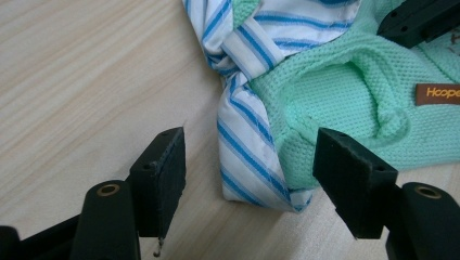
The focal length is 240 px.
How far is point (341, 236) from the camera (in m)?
0.112
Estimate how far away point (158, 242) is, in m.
0.102
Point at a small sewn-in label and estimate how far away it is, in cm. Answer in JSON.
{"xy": [433, 93], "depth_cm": 13.0}
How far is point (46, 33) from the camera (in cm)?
13.5
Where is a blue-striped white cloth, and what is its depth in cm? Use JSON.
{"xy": [290, 25], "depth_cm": 11.8}
